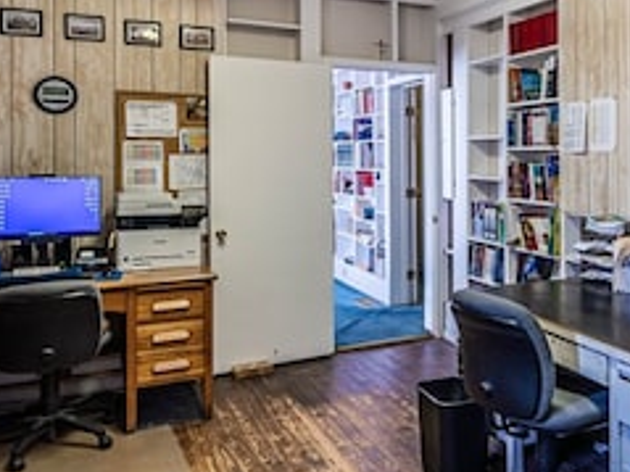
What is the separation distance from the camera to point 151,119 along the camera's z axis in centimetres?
471

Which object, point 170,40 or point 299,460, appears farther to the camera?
point 170,40

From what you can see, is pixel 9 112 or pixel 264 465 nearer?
pixel 264 465

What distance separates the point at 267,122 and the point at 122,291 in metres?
1.42

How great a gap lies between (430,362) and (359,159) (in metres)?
3.05

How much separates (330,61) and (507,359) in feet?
10.3

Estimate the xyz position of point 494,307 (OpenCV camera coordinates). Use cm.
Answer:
(60, 24, 230)

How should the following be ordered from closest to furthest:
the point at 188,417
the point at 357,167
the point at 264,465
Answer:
the point at 264,465, the point at 188,417, the point at 357,167

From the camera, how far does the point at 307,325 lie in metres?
5.02

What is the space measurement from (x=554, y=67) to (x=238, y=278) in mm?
2418

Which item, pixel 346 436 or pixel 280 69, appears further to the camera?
pixel 280 69

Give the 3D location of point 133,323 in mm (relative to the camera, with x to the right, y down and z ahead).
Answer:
(-853, 409, 4034)

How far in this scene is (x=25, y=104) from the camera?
453 cm

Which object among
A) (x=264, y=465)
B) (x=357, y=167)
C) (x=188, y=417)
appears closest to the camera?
(x=264, y=465)

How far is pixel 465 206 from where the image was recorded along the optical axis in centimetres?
503

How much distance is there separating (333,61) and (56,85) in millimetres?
1658

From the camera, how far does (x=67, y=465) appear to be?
377 cm

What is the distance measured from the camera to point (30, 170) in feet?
15.0

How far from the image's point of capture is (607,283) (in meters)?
3.11

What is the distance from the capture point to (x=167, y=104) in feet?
15.5

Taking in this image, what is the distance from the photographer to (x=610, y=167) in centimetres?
338

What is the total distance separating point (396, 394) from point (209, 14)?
267 cm

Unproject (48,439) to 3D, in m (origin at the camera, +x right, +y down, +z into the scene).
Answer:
(-1.20, 0.95, 4.06)
